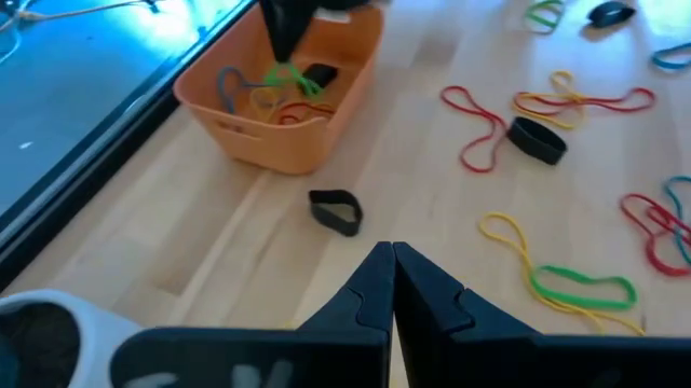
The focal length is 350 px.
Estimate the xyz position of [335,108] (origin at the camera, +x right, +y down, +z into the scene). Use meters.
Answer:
(-0.015, -0.100, 0.388)

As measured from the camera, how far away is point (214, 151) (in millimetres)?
365

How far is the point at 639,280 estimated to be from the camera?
263 millimetres

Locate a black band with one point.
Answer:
[336,210]

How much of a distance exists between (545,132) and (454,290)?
1.050 ft

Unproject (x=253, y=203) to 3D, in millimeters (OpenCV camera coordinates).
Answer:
(-88, 5, 324)

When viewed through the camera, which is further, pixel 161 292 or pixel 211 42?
pixel 211 42

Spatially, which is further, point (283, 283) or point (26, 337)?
point (283, 283)

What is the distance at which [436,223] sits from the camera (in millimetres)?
301

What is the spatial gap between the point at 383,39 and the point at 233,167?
273mm

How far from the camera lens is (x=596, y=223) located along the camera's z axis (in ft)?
0.963

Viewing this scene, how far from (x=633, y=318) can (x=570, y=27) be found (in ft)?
1.292

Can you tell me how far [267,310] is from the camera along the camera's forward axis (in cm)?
26.5

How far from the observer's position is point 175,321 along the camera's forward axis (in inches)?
10.39

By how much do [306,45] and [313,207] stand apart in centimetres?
23.9

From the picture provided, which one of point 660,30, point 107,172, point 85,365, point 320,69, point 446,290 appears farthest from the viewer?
point 660,30

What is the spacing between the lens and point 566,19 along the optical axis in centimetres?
47.4

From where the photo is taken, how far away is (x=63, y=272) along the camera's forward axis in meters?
0.293
